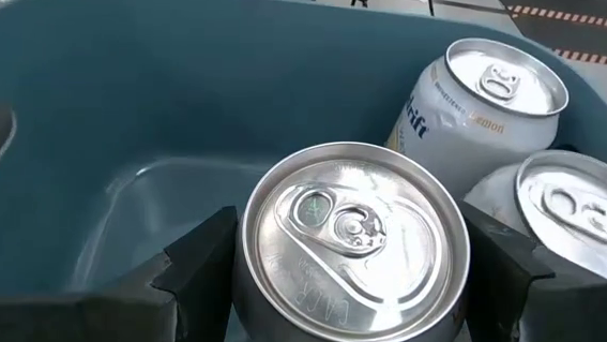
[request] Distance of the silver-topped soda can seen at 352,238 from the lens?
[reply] 0.086 m from the camera.
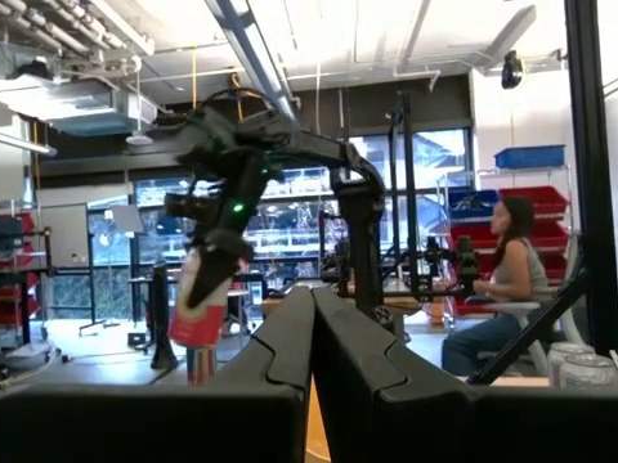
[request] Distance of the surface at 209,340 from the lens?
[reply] 0.526 m from the camera.
